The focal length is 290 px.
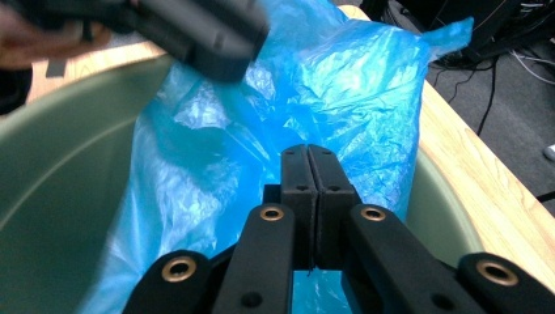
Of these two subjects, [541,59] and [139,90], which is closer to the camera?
[139,90]

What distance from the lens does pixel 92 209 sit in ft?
0.547

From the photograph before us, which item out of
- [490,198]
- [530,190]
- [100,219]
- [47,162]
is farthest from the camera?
[530,190]

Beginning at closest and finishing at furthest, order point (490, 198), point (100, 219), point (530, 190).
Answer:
point (100, 219)
point (490, 198)
point (530, 190)

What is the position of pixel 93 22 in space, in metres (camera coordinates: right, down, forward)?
(-0.061, -0.045, 0.094)

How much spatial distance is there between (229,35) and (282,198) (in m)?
0.058

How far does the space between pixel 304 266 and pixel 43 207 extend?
139 millimetres

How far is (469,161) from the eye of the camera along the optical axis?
381 mm

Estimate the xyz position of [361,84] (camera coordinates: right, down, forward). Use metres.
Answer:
(0.045, -0.039, 0.152)

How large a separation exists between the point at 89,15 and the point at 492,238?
0.415 m

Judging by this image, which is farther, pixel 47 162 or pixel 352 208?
pixel 47 162

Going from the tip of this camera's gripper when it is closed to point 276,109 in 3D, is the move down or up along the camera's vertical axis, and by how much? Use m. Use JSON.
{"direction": "up", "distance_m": 0.032}

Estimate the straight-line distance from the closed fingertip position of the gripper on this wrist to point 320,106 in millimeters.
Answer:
50

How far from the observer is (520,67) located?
1.479 metres

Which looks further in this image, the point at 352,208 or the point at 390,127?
the point at 390,127

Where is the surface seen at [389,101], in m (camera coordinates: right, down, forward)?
(0.058, -0.029, 0.147)

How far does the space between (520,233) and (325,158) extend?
37.0cm

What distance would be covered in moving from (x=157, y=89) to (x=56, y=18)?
0.232ft

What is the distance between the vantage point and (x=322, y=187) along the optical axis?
8.2 cm

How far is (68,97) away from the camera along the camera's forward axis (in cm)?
13.3

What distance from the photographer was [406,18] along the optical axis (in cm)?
151.1

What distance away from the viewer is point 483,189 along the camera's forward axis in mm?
362

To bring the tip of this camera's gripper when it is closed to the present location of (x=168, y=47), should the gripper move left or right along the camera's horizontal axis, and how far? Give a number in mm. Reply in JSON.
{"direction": "left", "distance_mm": 48}

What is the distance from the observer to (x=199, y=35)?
9.3 centimetres

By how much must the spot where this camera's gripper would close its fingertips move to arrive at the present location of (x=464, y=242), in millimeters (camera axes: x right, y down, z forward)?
(66, 28, 1)

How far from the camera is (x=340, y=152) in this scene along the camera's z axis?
0.139 meters

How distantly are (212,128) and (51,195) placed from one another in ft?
0.288
